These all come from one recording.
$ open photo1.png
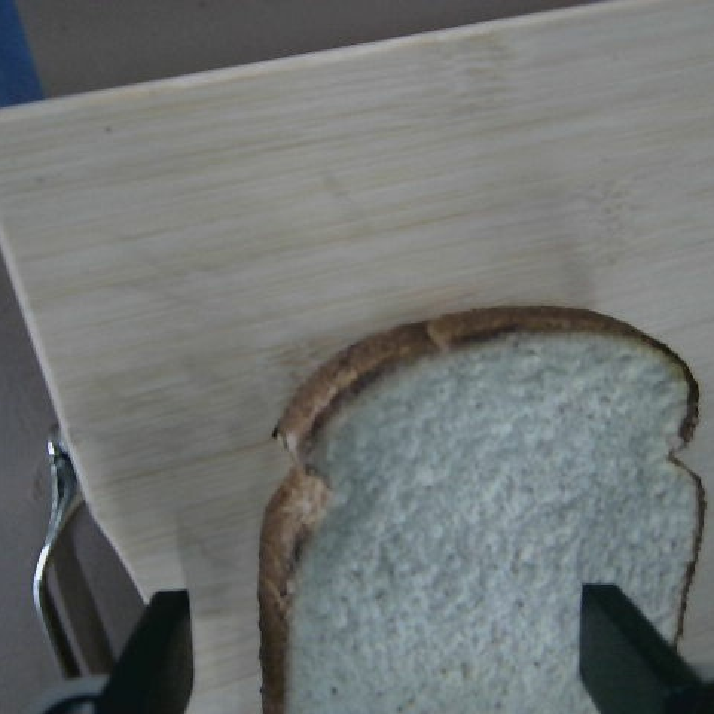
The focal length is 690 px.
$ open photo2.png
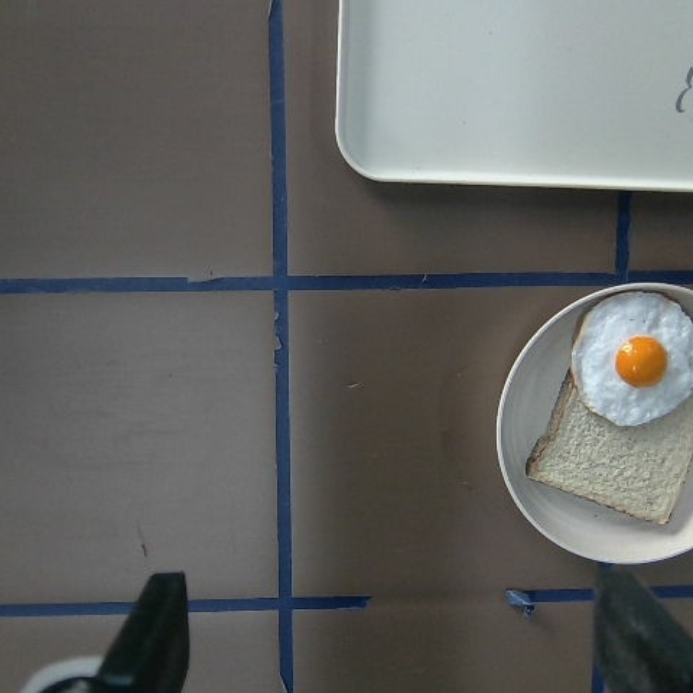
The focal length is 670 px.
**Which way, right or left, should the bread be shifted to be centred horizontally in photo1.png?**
left

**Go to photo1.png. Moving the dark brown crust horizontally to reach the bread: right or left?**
right

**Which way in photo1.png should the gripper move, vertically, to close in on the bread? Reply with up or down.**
up

